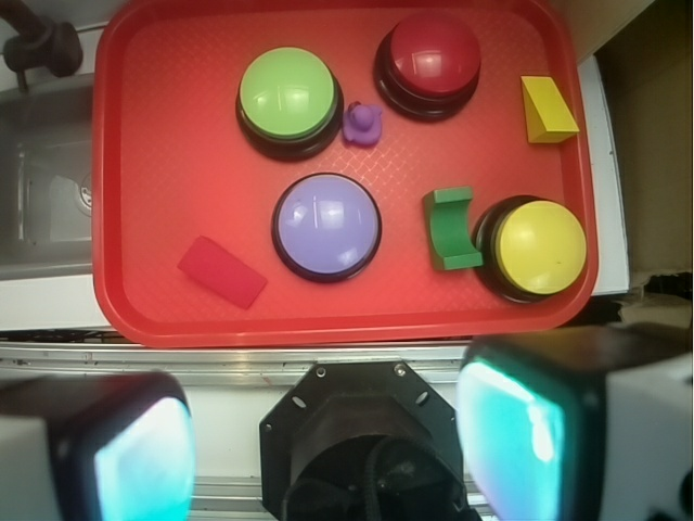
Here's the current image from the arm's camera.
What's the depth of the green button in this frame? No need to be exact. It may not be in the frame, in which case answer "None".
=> 25 cm
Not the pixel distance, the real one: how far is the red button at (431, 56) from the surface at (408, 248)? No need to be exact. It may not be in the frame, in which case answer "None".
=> 14 cm
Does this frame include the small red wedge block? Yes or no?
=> yes
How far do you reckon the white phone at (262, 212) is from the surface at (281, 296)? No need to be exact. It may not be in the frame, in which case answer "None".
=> None
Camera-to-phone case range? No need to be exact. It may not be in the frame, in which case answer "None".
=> None
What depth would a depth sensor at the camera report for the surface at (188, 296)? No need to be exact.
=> 28 cm
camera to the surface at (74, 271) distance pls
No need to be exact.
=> 29 cm
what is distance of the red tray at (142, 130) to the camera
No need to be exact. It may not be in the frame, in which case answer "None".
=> 29 cm
